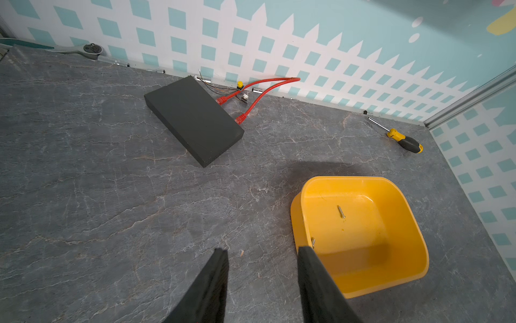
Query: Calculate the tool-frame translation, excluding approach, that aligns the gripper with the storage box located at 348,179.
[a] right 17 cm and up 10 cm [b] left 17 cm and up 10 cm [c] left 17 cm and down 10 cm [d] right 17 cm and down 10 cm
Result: d
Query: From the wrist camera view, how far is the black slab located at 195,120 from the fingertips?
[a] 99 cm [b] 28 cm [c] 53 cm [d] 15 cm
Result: b
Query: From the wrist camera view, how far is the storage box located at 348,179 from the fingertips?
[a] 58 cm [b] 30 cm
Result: b
